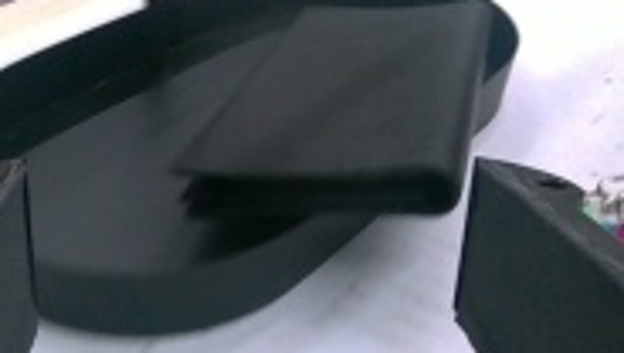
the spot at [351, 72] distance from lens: 0.311 meters
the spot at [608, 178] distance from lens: 0.332 meters
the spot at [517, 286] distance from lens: 0.101 meters
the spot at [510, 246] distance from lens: 0.103 meters
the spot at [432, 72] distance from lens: 0.300 meters
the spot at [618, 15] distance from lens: 0.475 meters
